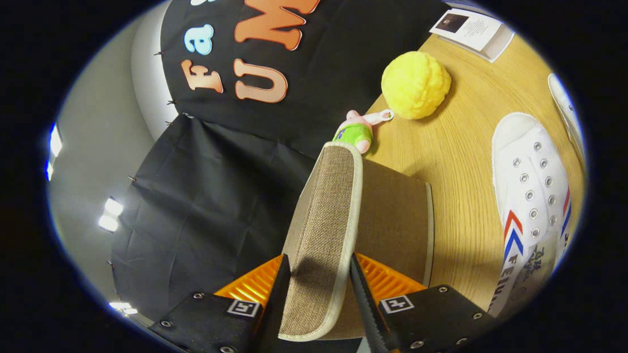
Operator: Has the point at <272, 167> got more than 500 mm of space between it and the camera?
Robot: yes
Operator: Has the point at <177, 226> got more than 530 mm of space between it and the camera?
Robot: yes
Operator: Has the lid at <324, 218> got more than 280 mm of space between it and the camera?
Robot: no
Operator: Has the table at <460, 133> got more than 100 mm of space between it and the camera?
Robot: yes
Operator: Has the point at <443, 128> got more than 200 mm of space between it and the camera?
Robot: yes
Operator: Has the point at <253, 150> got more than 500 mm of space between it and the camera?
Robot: yes
